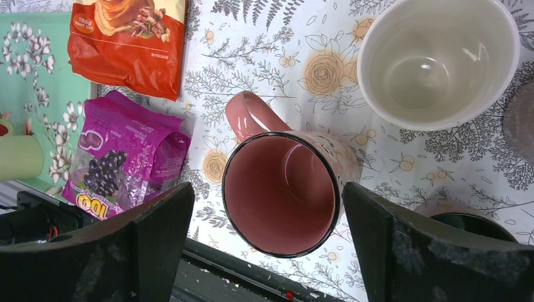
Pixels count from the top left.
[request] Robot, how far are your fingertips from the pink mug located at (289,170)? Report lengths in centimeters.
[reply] That's about 14.4 cm.
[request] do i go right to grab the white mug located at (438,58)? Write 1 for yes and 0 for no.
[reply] 1
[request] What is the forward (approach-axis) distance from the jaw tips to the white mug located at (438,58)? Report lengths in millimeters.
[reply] I'd say 133 mm.
